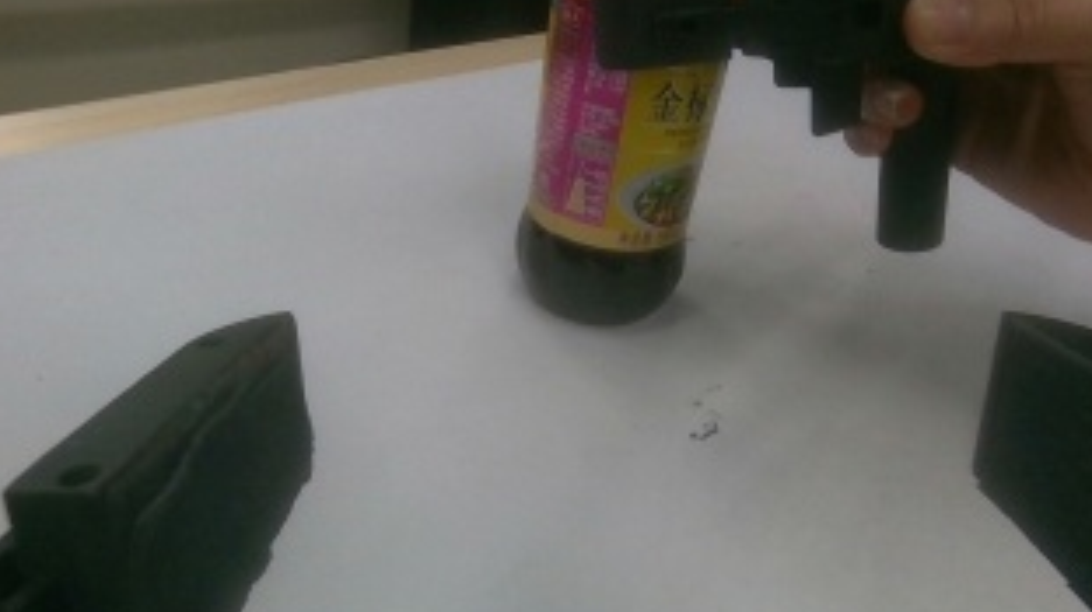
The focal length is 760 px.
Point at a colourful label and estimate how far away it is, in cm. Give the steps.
Location: (621, 117)
Endpoints: (544, 85), (710, 110)
Span in pixels = sqrt((710 - 544)**2 + (110 - 85)**2) = 168 px
Actual span ~ 5.5 cm
Depth = focal length * actual span / span in pixels = 760 * 5.5 / 168 = 24.9 cm
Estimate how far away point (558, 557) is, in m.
0.201
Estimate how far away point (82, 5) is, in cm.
132.2
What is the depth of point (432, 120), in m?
0.435
